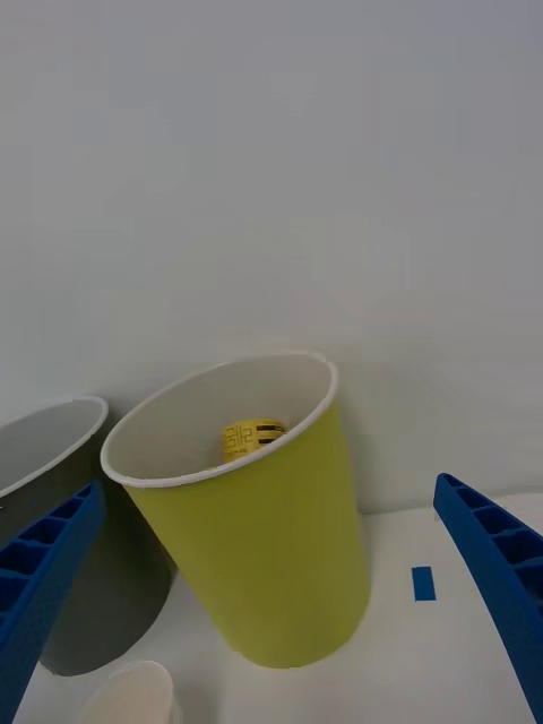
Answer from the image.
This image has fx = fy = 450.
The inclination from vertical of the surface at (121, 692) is 55 deg.
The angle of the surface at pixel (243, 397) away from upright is 13 deg.
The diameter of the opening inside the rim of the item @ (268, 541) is 19.5 centimeters.
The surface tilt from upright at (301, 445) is 12 deg.
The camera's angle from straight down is 70 deg.
